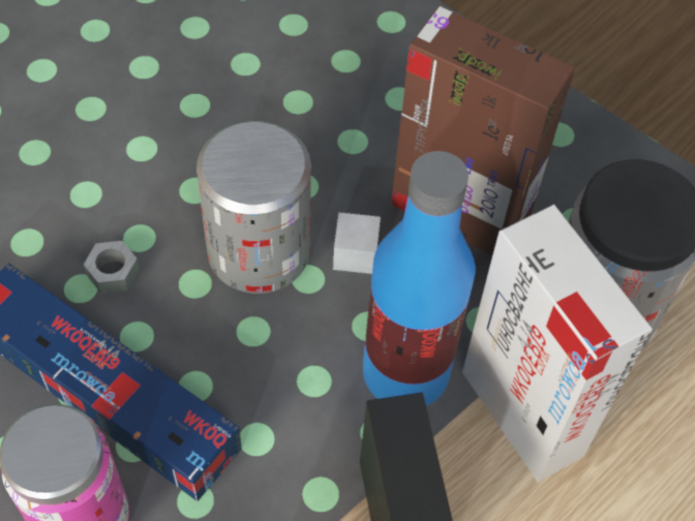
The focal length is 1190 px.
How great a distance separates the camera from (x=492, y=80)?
721 mm

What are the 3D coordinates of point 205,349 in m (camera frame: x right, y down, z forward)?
(-0.098, 0.062, 0.819)

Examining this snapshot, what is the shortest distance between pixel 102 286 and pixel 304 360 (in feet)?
0.493

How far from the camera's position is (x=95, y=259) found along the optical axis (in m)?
0.833

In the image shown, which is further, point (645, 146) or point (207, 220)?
point (645, 146)

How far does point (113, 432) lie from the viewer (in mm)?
768

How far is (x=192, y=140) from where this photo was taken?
2.989 feet

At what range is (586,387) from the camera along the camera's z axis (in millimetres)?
655

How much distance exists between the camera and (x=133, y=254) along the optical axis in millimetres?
837

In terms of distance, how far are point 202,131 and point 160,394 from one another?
242 mm

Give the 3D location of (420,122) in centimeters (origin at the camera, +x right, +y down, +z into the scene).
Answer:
(4.8, -9.1, 78.9)

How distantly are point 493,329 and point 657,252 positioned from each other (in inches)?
4.26

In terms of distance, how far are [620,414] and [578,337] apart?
195mm

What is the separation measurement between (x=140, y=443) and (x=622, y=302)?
12.24 inches

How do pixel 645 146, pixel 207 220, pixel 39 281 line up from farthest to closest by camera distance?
pixel 645 146 → pixel 39 281 → pixel 207 220

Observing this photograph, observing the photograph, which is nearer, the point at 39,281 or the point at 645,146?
the point at 39,281

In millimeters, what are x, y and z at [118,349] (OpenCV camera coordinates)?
(-149, 58, 774)

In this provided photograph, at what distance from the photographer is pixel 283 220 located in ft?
2.522

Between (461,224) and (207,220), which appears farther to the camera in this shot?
(461,224)

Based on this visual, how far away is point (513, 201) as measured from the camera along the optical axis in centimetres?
80.0

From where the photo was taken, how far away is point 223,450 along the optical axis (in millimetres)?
749

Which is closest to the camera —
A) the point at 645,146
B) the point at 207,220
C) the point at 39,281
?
the point at 207,220

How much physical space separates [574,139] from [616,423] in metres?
0.238
